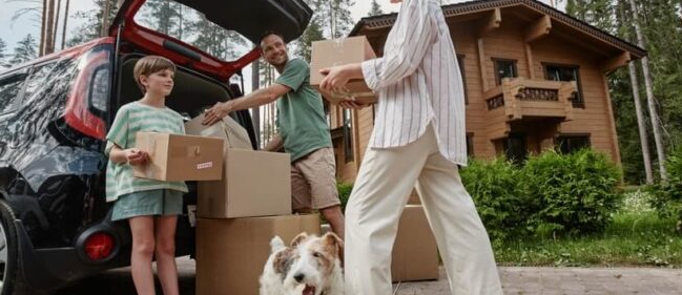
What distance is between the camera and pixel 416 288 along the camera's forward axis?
3.12 metres

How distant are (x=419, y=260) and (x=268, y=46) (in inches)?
86.6

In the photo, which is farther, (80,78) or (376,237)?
(80,78)

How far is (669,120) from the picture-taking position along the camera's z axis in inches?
907

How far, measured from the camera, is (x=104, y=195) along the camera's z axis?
2049mm

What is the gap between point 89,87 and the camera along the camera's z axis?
7.11 ft

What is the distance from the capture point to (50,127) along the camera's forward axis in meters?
2.13

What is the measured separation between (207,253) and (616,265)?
408 cm

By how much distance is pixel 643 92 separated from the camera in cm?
2273

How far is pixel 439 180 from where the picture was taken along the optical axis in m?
1.65

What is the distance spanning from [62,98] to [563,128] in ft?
46.2

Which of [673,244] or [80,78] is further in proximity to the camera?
[673,244]

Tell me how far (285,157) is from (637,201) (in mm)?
9333

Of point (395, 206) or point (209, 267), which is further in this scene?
point (209, 267)

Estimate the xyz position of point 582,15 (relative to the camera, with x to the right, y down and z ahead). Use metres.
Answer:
(13.05, -7.15, 20.22)

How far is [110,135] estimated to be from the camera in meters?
1.96

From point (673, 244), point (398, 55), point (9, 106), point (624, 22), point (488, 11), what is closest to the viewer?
point (398, 55)

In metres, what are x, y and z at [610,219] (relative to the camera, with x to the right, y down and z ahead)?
(3.68, 0.99, 5.19)

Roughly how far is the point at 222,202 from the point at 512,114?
1047 cm

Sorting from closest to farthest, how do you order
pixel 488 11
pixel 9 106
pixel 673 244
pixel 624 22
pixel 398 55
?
pixel 398 55
pixel 9 106
pixel 673 244
pixel 488 11
pixel 624 22

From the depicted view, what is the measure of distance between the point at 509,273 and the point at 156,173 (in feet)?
10.7

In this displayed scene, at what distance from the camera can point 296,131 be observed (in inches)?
104

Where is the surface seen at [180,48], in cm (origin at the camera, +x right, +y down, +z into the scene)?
(-118, -73, 280)
